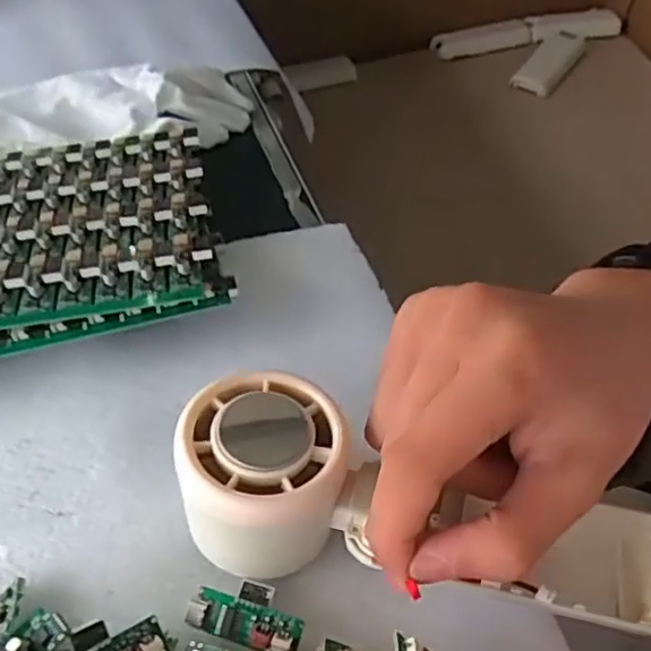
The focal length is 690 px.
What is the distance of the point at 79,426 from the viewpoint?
0.276m

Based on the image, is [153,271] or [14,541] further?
[153,271]

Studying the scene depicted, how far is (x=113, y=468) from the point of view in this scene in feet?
0.863

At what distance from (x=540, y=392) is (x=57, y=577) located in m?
0.176

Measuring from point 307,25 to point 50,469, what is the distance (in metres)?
0.629

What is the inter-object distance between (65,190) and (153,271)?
88mm

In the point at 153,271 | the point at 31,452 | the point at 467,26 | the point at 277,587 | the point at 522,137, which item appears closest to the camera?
the point at 277,587

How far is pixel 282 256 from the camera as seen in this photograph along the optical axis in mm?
347

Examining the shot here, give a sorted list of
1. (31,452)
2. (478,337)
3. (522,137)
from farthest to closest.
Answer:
(522,137)
(31,452)
(478,337)

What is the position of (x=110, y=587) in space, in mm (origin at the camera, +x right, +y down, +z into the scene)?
(-76, 93, 230)

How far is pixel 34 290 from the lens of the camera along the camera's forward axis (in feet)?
0.961

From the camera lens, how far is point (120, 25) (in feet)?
1.706

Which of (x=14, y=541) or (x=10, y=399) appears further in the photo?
(x=10, y=399)

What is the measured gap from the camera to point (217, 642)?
8.49 inches

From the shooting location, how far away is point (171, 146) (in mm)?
391

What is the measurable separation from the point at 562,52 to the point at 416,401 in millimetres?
699

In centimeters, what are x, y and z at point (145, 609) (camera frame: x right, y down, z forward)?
(-6.3, 9.8, 22.4)

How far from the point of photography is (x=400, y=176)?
756 mm

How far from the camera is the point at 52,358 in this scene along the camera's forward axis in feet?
0.977

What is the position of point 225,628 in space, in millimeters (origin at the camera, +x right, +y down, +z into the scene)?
(-34, 104, 221)

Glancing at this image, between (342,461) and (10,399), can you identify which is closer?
(342,461)

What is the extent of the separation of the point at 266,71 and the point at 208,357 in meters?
0.274

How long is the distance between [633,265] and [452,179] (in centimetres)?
48.4
